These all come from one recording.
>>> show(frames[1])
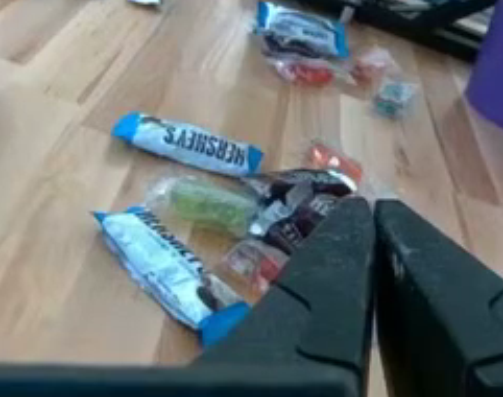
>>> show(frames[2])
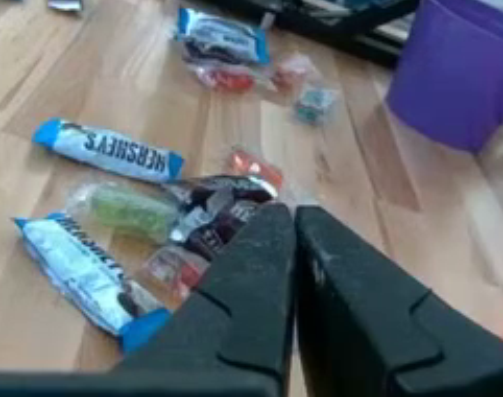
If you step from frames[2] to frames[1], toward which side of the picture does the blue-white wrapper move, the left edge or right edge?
right edge
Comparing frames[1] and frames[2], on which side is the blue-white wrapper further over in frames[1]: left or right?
right
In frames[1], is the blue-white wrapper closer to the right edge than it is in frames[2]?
yes
